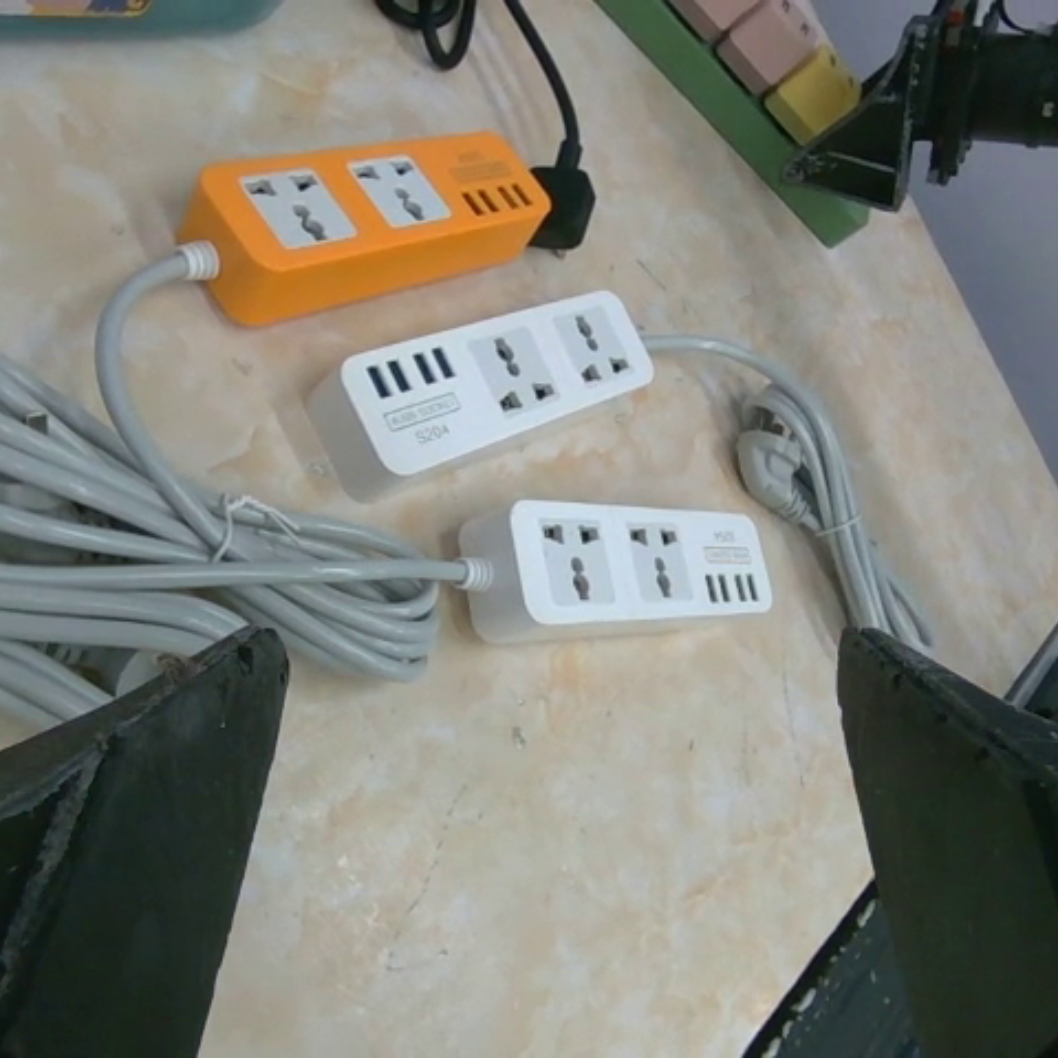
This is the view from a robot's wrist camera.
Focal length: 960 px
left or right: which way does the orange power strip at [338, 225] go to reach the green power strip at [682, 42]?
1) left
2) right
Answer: 2)
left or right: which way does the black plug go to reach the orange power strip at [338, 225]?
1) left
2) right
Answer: 1)
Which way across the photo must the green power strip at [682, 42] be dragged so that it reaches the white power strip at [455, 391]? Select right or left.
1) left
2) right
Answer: 1)
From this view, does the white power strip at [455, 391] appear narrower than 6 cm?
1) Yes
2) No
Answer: 1)
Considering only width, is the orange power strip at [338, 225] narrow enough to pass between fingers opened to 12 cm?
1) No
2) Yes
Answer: 2)
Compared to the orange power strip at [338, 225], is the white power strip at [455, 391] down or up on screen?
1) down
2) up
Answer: 1)
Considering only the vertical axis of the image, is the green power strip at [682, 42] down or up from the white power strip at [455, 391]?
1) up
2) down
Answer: 1)
